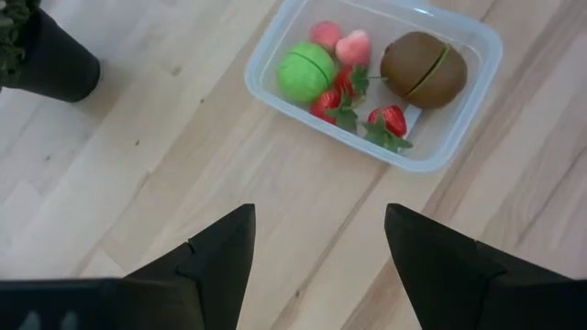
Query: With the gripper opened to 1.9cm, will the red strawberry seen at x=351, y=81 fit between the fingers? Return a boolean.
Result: false
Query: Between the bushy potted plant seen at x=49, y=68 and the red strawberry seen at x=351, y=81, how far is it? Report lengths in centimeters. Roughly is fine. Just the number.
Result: 29
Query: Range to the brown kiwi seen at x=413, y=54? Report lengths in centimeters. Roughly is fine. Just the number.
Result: 22
